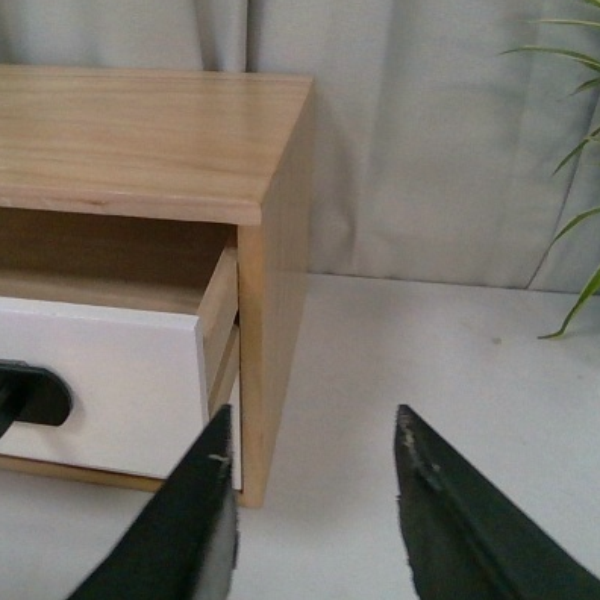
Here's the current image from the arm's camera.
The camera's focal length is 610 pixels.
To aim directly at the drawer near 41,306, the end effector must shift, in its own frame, down.
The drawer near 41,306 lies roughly 14.7 centimeters from the fingertips.
